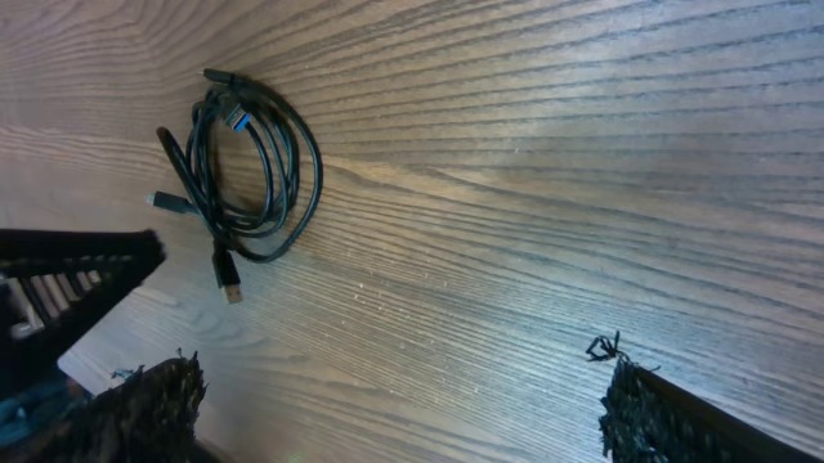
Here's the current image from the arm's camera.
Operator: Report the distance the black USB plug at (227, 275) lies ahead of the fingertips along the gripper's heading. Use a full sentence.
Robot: The forward offset of the black USB plug at (227, 275) from the gripper's fingertips along the gripper's pointing direction is 0.182 m.
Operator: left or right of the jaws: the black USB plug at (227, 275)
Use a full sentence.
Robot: To grasp the black USB plug at (227, 275), the jaws have to slide left.
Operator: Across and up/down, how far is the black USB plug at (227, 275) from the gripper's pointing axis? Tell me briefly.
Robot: Shift 0.130 m left and 0.081 m down.
